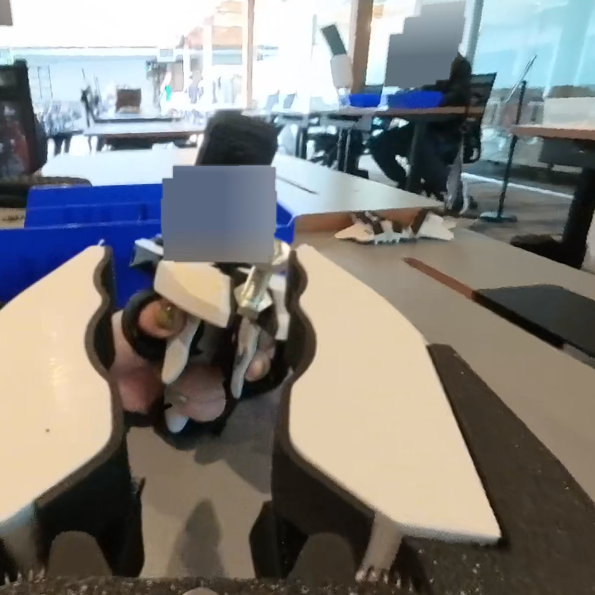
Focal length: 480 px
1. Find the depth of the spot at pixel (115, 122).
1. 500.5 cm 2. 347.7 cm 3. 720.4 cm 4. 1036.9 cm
2. 347.7 cm
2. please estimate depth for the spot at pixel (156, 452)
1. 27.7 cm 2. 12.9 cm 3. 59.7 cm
1. 27.7 cm
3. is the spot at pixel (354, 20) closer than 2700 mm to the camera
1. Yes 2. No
2. No
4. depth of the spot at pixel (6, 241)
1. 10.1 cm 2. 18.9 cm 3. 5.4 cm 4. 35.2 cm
4. 35.2 cm
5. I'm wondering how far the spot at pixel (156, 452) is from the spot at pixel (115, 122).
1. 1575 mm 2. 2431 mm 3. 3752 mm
3. 3752 mm
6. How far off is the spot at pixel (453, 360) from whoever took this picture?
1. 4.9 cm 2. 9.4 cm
2. 9.4 cm
